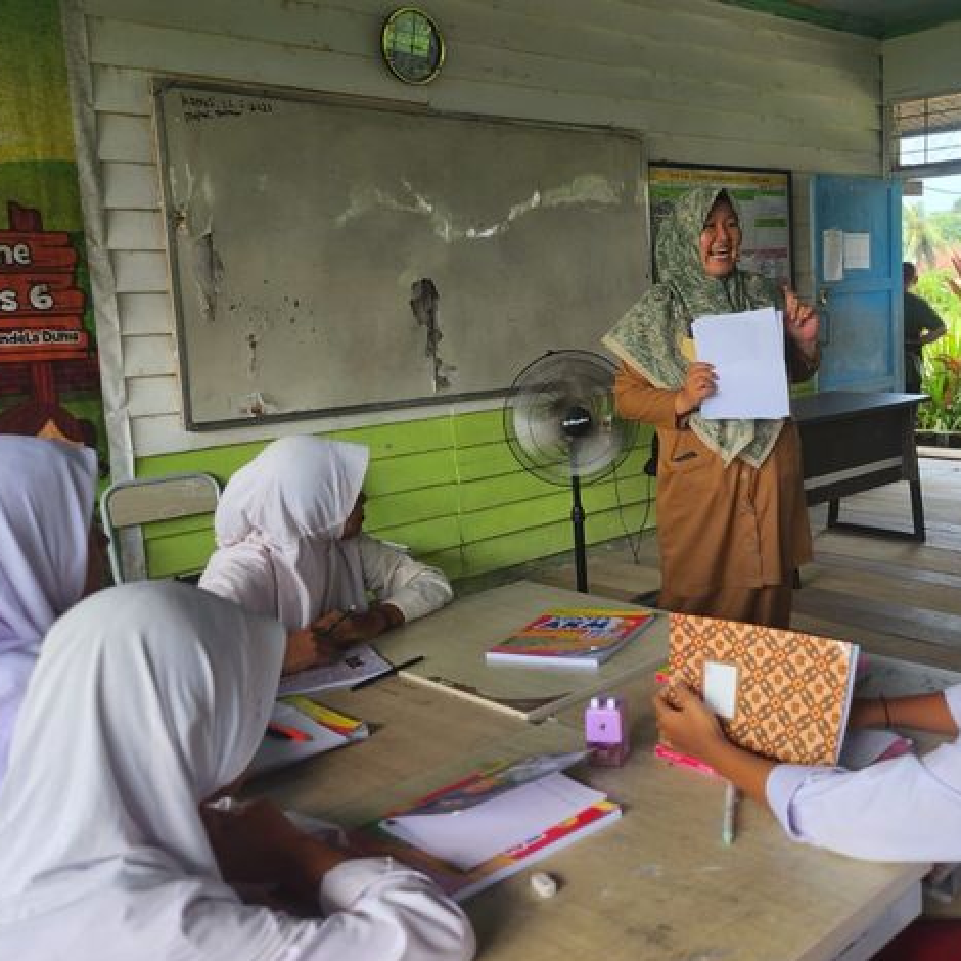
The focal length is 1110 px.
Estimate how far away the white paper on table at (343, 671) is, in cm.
206.2
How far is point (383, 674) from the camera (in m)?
2.069
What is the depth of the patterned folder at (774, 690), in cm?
150.5
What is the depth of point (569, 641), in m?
2.164
